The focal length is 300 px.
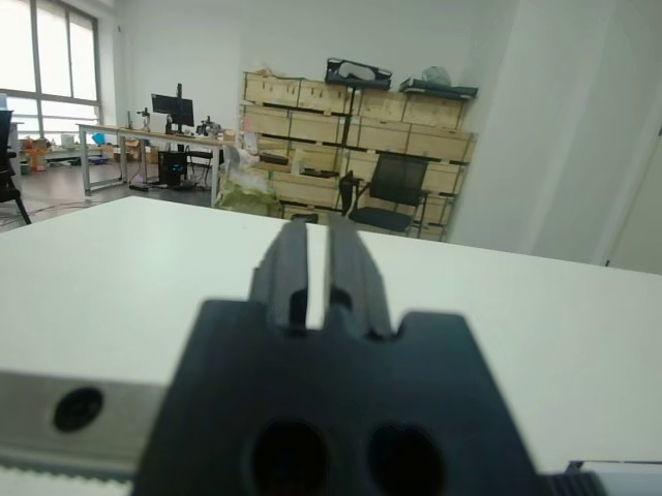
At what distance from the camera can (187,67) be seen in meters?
4.07

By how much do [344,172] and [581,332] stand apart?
285.7cm

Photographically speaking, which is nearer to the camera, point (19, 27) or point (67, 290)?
point (67, 290)

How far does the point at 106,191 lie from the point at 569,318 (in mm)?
4363

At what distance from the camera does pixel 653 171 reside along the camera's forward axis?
2172 millimetres

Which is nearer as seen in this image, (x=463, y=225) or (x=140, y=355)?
(x=140, y=355)

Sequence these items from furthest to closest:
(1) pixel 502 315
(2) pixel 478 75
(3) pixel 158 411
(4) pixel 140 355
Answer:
1. (2) pixel 478 75
2. (1) pixel 502 315
3. (4) pixel 140 355
4. (3) pixel 158 411

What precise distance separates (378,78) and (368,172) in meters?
0.85

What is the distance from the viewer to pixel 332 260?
0.09 m

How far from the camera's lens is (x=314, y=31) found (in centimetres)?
306.6

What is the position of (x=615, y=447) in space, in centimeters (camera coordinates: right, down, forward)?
(22.0, 14.6, 21.1)

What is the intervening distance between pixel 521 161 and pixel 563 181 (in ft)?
1.10

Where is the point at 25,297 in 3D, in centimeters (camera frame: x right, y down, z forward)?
(-28.9, 4.7, 29.8)

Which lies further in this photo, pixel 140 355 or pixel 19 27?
pixel 19 27

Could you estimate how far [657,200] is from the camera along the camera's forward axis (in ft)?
6.93

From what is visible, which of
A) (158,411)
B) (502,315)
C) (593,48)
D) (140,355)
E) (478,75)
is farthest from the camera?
(478,75)

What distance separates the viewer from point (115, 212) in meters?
0.60

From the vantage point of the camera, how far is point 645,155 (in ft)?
7.23

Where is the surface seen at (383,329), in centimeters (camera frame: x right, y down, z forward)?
(1.4, 1.7, 6.4)

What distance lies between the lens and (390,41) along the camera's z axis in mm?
3051

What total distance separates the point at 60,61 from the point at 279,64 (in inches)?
125.20

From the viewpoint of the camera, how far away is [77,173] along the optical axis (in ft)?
13.89

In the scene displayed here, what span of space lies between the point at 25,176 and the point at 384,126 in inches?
171.09
